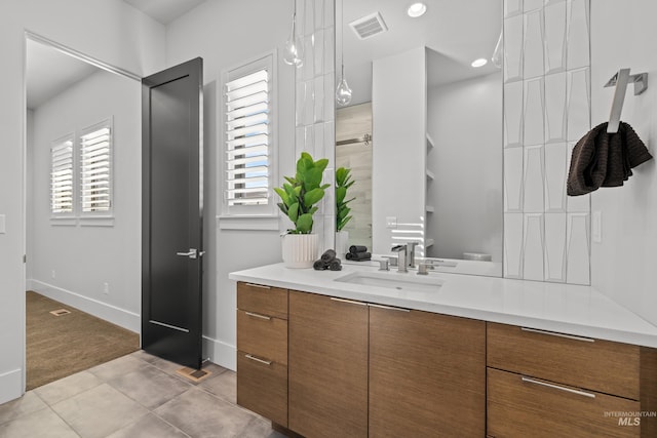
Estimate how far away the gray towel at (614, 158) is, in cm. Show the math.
Opposite edges: (570, 159), (652, 158)
Actual size ≈ 26.7 cm
Size in the image = √((652 - 570)² + (159 - 158)²) = 82 px
Focal length ≈ 310 px
Distance = focal length × actual size / size in the image = 310 × 26.7 / 82 = 100.9 cm
